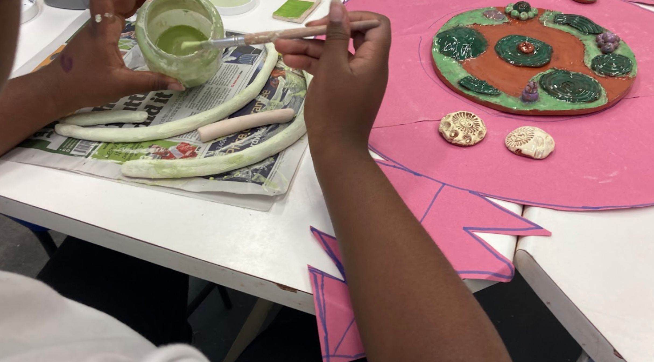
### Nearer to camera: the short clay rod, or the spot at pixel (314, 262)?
The spot at pixel (314, 262)

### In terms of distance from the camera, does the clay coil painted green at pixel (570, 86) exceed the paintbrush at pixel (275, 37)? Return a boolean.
True

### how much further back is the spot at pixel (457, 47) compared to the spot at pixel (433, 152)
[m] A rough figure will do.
0.09 m

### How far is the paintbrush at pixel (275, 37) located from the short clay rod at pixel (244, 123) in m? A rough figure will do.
0.10 m

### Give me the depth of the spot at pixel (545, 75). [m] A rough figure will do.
0.54 m

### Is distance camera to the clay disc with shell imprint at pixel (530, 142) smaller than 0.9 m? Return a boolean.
True

